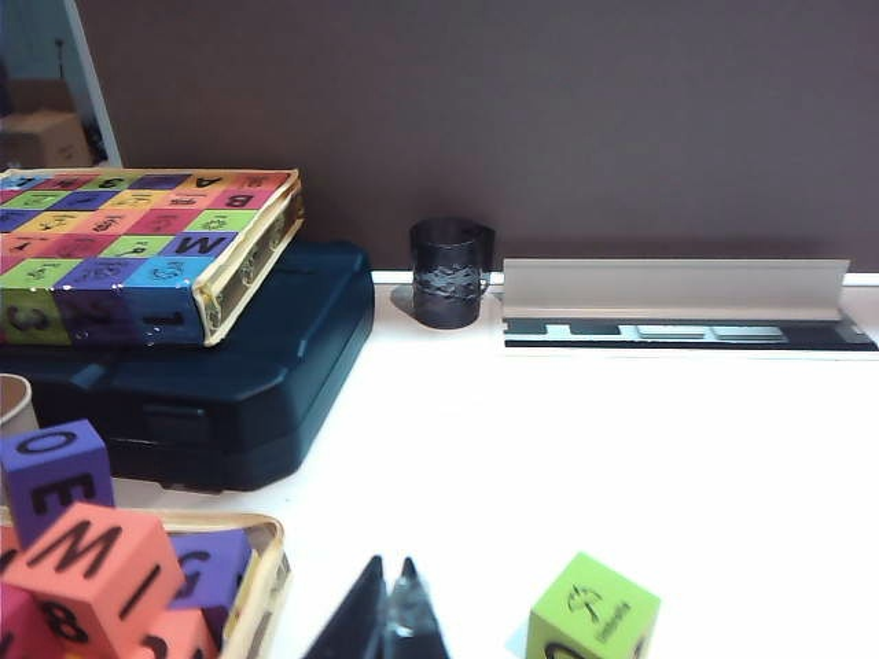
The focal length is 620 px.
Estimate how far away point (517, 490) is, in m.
0.470
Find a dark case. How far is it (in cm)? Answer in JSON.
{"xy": [220, 372], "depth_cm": 45.4}
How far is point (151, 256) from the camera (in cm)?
49.8
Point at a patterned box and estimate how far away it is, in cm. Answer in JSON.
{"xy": [153, 249], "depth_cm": 50.8}
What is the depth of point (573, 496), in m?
0.465
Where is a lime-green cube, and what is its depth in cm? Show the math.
Location: (591, 610)
Edge pixels: (534, 605), (659, 605)
Span in the image = 659 - 534 = 125 px
Physical span: about 6.6 cm
Distance = focal length * physical span / span in the image = 620 * 6.6 / 125 = 32.7 cm
